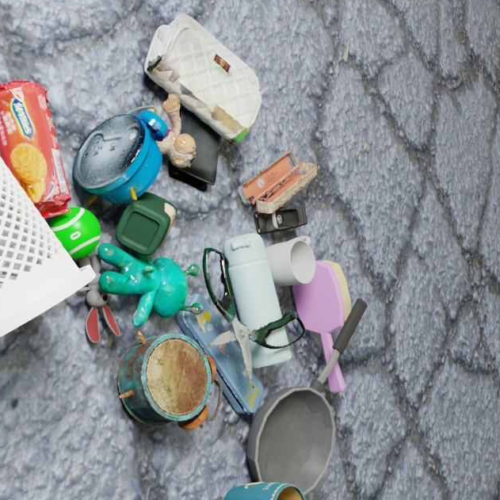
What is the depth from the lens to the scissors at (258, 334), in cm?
107.8
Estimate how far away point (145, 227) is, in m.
0.970
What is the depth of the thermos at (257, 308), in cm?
114.4
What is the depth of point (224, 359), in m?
1.084
